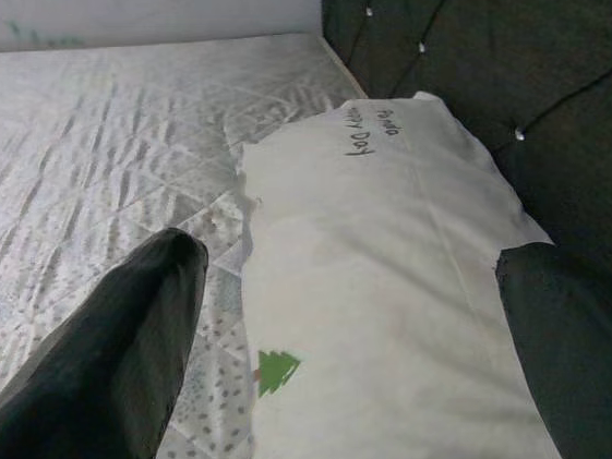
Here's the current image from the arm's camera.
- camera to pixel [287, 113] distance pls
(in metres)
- 0.948 m
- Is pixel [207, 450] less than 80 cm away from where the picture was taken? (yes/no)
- yes
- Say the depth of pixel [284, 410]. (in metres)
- 0.339 m
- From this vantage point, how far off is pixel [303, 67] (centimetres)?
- 113.6 cm
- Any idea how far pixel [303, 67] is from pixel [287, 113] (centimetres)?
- 25.4 cm
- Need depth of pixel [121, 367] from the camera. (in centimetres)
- 6.2 cm
